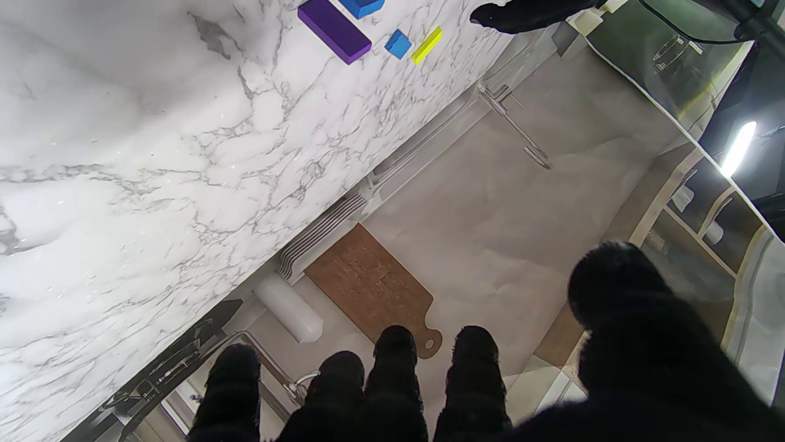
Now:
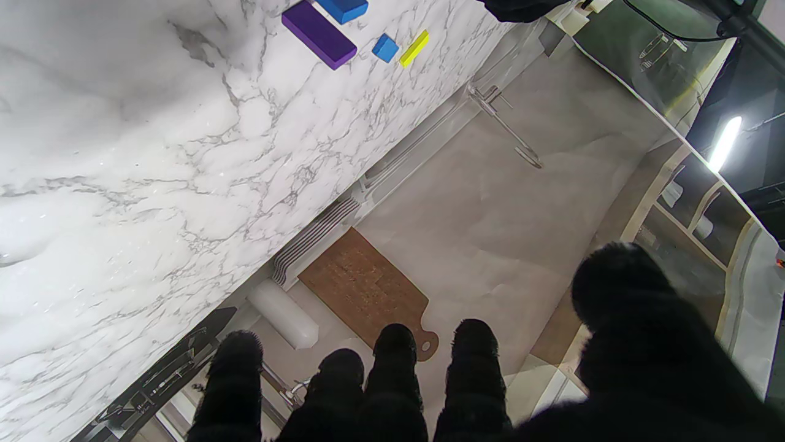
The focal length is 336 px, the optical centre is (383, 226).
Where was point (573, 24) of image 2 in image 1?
[586, 24]
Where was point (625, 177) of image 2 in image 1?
[635, 180]
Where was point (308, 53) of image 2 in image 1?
[323, 47]
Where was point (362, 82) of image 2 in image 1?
[373, 78]
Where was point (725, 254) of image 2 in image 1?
[735, 260]
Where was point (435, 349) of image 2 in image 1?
[439, 347]
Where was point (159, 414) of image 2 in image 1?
[165, 402]
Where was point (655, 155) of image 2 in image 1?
[667, 158]
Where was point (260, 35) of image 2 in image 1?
[276, 29]
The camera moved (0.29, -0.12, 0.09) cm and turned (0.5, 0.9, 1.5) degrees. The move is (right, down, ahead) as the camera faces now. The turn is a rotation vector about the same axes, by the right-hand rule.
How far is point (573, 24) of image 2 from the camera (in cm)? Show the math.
In image 1: (586, 24)
Lens distortion: small
Corrected for the turn = (586, 24) rotated by (-0.5, -0.9, -1.5) degrees = (573, 25)
Disparity in y = 25 − 24 = 1 px, too small to triangulate
Estimated depth ≈ 245.1 cm
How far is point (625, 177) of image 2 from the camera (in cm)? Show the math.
In image 1: (635, 180)
Lens distortion: small
Corrected for the turn = (635, 180) rotated by (-0.5, -0.9, -1.5) degrees = (625, 177)
Disparity in x = 625 − 625 = 0 px, too small to triangulate
Estimated depth ≈ 100.7 cm
